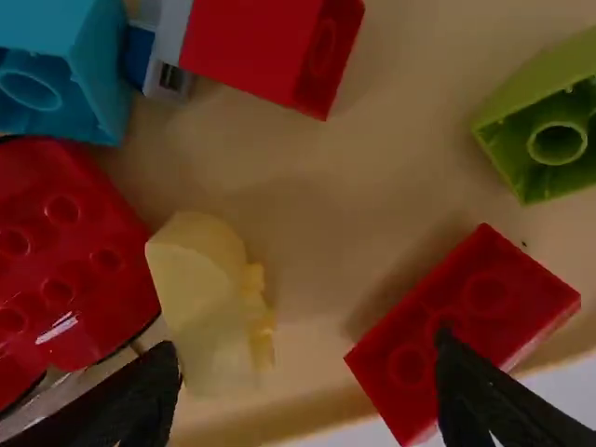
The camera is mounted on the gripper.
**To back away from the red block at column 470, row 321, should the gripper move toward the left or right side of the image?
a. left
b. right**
a. left

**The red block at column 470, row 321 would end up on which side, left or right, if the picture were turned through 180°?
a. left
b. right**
a. left

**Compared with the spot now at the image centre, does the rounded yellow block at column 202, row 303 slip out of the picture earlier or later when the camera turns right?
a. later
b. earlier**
b. earlier

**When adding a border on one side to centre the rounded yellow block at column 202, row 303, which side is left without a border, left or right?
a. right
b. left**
a. right

